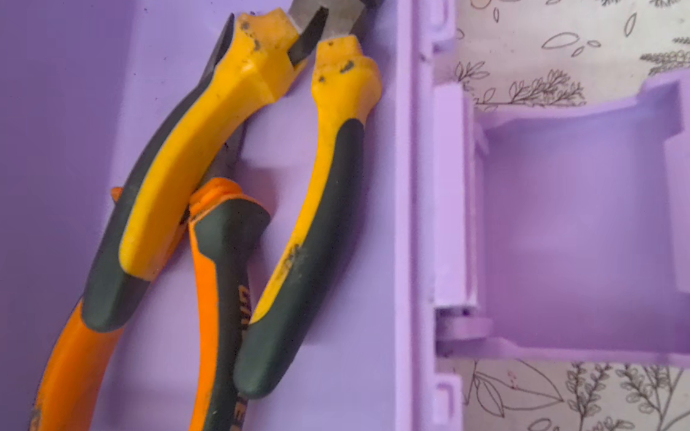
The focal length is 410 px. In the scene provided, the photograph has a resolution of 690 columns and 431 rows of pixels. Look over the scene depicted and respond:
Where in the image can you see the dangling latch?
(589, 239)

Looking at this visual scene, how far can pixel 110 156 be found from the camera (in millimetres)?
183

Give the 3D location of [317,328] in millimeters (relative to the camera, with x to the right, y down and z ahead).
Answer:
(-8, 34, 133)

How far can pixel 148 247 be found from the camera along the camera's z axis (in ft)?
0.450

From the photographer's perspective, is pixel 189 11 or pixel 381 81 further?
pixel 189 11

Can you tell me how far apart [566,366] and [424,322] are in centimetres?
7.0

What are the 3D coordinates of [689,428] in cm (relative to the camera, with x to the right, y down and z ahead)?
(9.2, 5.3, 9.2)

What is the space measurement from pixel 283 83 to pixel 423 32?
2.80 inches

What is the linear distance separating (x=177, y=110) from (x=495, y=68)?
0.103m

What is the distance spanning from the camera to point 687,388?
94 mm

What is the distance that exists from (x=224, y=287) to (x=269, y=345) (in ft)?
0.077

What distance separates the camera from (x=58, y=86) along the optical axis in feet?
0.559

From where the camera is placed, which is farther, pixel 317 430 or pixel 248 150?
pixel 248 150

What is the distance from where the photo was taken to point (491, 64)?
5.48 inches

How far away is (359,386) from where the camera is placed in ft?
0.401

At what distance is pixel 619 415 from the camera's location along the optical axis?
9.9 cm

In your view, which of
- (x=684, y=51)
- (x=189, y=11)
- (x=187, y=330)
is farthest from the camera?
(x=189, y=11)

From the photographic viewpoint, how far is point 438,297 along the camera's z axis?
0.216 feet
